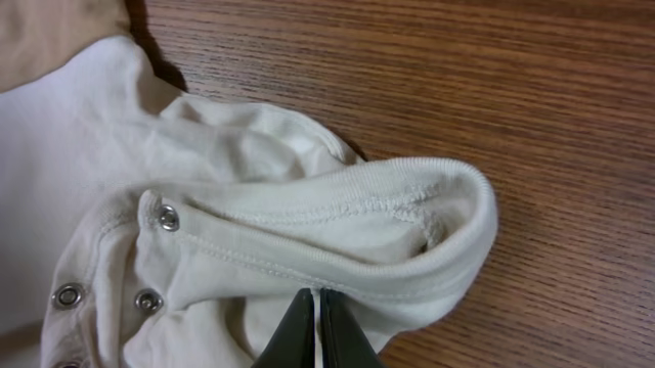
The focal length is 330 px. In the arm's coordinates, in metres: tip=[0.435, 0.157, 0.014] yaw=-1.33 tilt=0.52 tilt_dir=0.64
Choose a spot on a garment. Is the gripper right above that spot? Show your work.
Garment: pixel (299, 216)
Going straight down, the gripper lands at: (337, 285)
Gap right in the picture ≈ -0.012 m
Gap up in the picture ≈ 0.024 m
Picture right, in the arm's axes = (cos(yaw), sin(yaw)) = (cos(-1.33), sin(-1.33)) = (0.238, -0.971)
Picture up, in the arm's axes = (-sin(yaw), cos(yaw)) = (0.971, 0.238)
Move = gap right × picture right + gap up × picture up = -0.012 × (0.238, -0.971) + 0.024 × (0.971, 0.238) = (0.020, 0.017) m
Goal = tip + move = (0.435, 0.157) + (0.020, 0.017) = (0.455, 0.174) m
Length of the move = √(0.020² + 0.017²) = 0.026 m
Lined up (within 0.02 m)? 0.026 ≥ 0.02, so no
